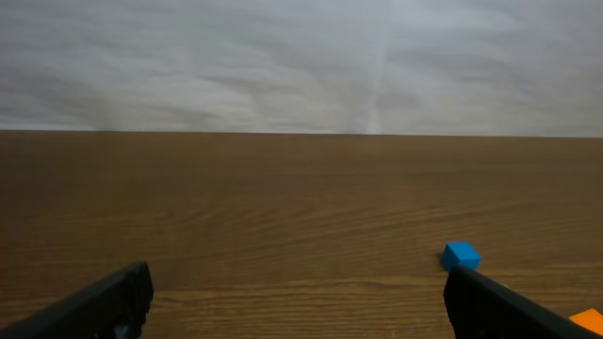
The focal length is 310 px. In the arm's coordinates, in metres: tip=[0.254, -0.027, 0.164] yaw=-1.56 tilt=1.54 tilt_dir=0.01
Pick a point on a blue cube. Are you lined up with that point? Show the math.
Blue cube: at (461, 254)
Spot straight below the gripper: below the image
Offset right in the image ≈ 0.177 m
Offset up in the image ≈ 0.186 m
Image right, in the arm's axes = (cos(yaw), sin(yaw)) = (cos(-1.56), sin(-1.56)) = (0.011, -1.000)
Image up, in the arm's axes = (-sin(yaw), cos(yaw)) = (1.000, 0.011)
Move = offset right × image right + offset up × image up = 0.177 × (0.011, -1.000) + 0.186 × (1.000, 0.011) = (0.188, -0.175) m
Target = tip + move = (0.254, -0.027) + (0.188, -0.175) = (0.442, -0.202) m
Length of the move = √(0.188² + (-0.175)²) = 0.257 m
Lined up (within 0.02 m)? 0.257 ≥ 0.02, so no
